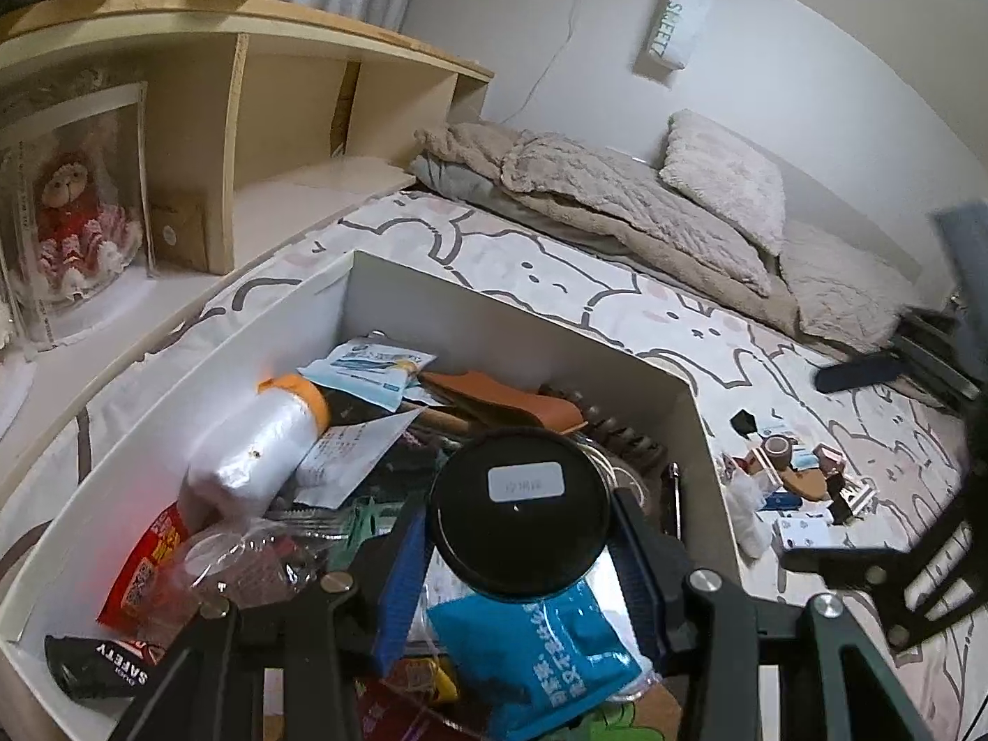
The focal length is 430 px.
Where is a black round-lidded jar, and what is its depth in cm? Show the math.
Position in the image: (518, 513)
Opposite edges: (449, 566), (590, 460)
Span in pixels = sqrt((590 - 449)^2 + (566 - 460)^2) = 176 px
Physical span: about 4.7 cm
Distance = focal length * physical span / span in pixels = 430 * 4.7 / 176 = 11.5 cm
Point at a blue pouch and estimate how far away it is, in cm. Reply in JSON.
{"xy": [543, 645], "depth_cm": 13.7}
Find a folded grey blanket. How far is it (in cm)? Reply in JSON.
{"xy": [626, 206], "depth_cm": 82.1}
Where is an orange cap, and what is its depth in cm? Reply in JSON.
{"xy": [303, 392], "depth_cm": 21.1}
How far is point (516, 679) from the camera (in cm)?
12.9
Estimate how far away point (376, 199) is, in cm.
64.7
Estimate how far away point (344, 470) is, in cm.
17.5
